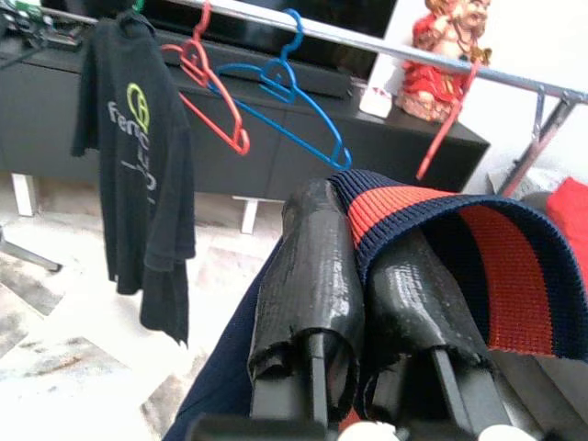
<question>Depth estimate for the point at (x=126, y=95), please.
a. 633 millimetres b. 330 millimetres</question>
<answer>a</answer>
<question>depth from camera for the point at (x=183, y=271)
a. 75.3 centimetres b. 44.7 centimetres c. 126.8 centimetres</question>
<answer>a</answer>
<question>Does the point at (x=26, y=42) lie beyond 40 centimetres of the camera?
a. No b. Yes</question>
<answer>b</answer>
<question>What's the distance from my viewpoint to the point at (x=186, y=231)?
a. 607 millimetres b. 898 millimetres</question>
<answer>a</answer>
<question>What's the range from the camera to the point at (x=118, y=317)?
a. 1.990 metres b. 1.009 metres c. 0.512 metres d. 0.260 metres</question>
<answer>b</answer>
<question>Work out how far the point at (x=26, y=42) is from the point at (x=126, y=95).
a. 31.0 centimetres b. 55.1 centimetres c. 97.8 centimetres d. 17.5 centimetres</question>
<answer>b</answer>
